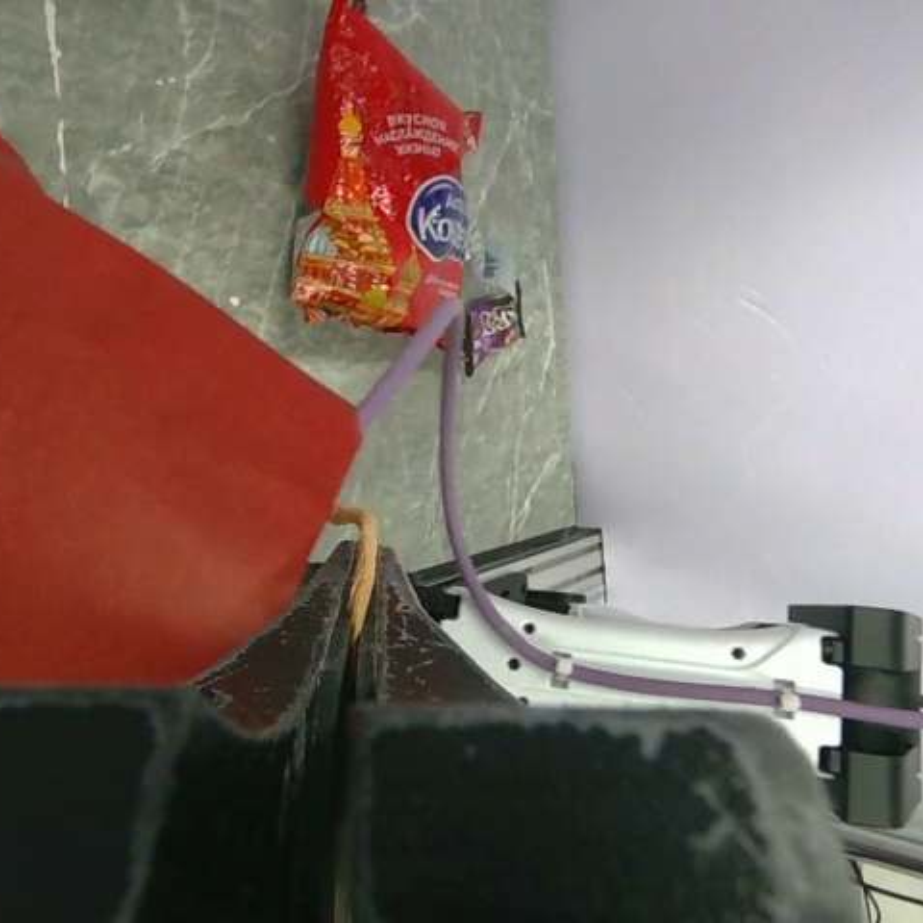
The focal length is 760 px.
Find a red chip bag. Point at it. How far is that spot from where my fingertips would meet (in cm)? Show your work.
Where the fingertips would meet: pixel (406, 561), depth ≈ 14.9 cm
Red chip bag: pixel (383, 235), depth ≈ 53.1 cm
Ahead = object depth − fingertip depth = 53.1 − 14.9 = 38.2 cm
Right of the fingertips ≈ -1.3 cm
Down from the fingertips ≈ -18.2 cm
Total distance = √(ahead² + right² + down²) = √(38.2² + (-1.3)² + (-18.2)²) = 42.3 cm
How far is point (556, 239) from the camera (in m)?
0.88
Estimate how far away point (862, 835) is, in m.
0.74
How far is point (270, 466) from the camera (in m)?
0.19
